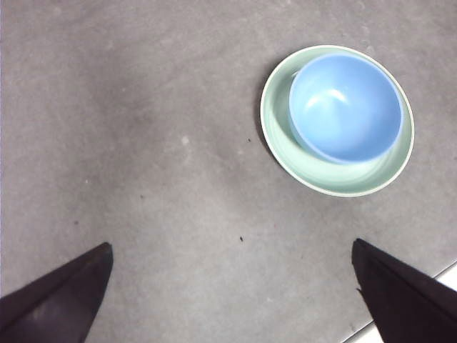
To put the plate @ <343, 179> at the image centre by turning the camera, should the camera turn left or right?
right
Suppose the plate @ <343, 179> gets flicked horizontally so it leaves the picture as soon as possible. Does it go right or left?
right
